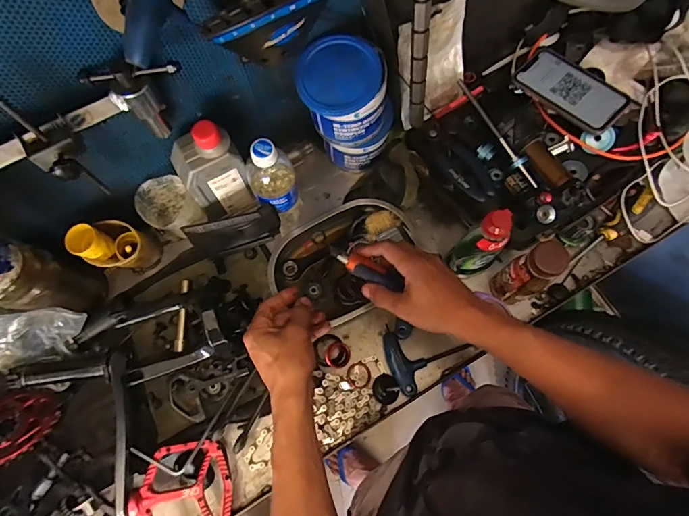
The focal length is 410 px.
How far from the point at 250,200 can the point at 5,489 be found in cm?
45.7

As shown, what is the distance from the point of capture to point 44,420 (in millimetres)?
530

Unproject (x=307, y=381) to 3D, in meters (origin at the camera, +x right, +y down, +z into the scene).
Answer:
(-0.039, 0.132, 0.437)

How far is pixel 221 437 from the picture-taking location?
54.3 cm

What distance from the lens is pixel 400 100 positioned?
573mm

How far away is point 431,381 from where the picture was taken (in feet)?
1.815

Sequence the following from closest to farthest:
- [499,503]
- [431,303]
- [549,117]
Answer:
[499,503], [431,303], [549,117]

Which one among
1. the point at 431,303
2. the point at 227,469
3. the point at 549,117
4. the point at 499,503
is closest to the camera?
the point at 499,503

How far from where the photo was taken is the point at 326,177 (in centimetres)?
65.3

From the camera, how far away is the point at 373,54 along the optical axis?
479 millimetres

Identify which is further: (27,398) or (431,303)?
(27,398)

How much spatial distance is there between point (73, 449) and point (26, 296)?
217 mm

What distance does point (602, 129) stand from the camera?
548 mm

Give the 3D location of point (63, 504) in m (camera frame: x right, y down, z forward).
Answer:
(-0.347, 0.305, 0.503)

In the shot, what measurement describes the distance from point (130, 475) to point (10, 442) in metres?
0.164

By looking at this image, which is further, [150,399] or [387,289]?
[150,399]

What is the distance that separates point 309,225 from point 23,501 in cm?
48.6

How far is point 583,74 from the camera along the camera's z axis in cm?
57.5

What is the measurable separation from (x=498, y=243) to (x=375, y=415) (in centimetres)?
27.1

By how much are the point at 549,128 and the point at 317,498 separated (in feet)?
1.848

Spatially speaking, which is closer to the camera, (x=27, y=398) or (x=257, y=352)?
(x=257, y=352)

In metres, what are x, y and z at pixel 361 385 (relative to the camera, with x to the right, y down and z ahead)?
(0.023, 0.173, 0.552)

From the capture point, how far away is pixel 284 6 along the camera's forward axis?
376 millimetres
